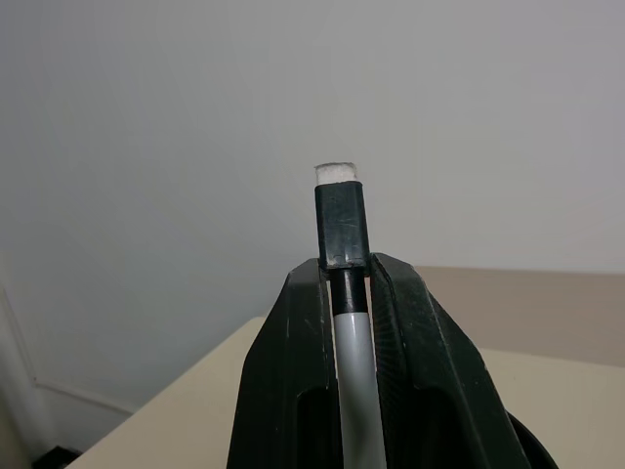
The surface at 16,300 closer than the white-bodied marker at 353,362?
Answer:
no
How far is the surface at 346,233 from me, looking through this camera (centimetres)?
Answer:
9.9 cm
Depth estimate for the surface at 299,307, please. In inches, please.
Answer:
2.9 in
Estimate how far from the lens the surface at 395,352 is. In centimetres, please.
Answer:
6.5 cm
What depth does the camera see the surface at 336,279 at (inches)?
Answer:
3.7 in
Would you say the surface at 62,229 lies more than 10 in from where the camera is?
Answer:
yes
